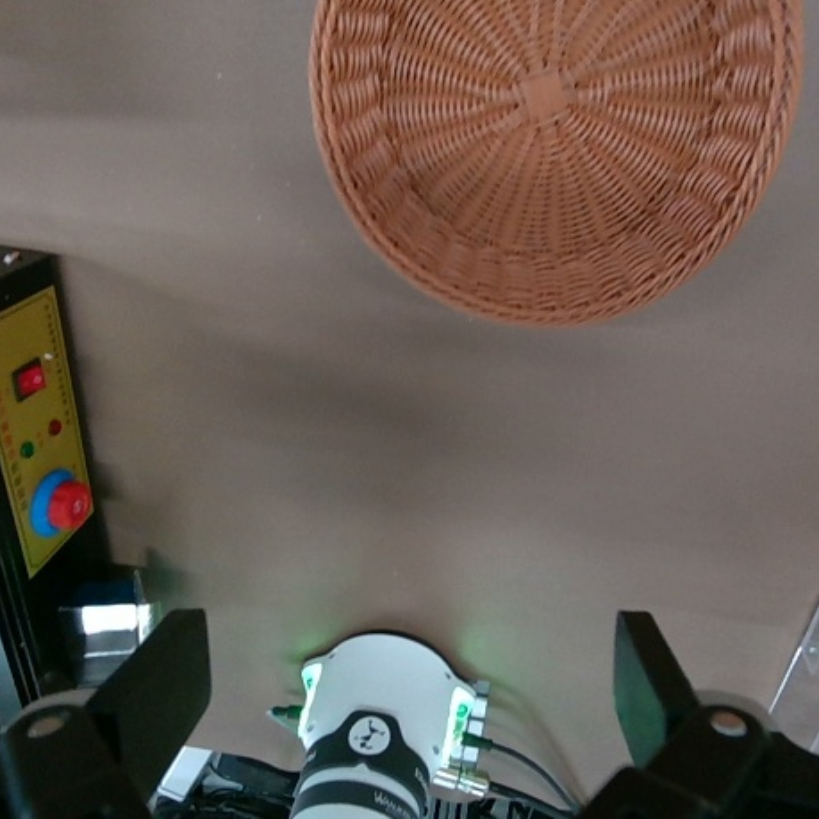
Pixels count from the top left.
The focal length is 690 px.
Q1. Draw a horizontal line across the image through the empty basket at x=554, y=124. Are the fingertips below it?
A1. yes

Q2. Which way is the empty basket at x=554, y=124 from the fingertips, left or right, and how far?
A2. right 7.2 cm

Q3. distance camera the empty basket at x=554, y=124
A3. 46.9 cm

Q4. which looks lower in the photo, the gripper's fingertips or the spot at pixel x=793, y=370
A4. the gripper's fingertips

